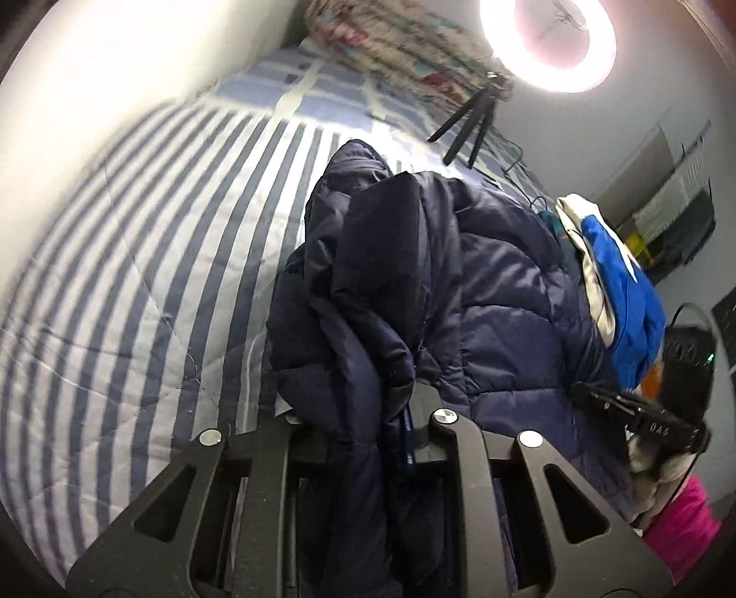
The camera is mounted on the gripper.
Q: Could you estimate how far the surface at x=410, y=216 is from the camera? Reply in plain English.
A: From the look of it, the surface at x=410, y=216 is 9.2 cm from the camera.
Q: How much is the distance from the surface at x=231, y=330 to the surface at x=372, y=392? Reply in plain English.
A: Between the surface at x=231, y=330 and the surface at x=372, y=392, the distance is 11.3 cm.
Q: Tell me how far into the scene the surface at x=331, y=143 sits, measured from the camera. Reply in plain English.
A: The estimated depth of the surface at x=331, y=143 from the camera is 32.8 cm.
